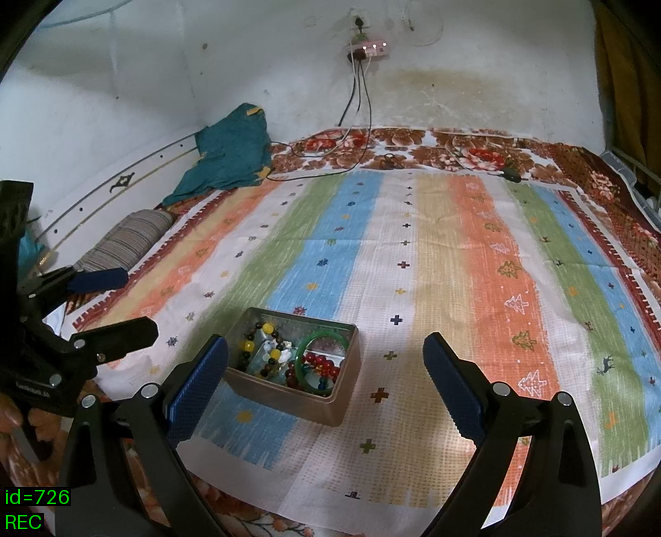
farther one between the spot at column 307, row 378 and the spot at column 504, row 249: spot at column 504, row 249
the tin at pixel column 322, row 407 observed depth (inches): 7.8
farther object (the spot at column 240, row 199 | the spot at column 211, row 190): spot at column 211, row 190
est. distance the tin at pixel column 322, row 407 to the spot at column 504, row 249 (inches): 16.2
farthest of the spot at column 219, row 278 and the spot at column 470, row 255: spot at column 219, row 278
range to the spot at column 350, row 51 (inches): 28.4
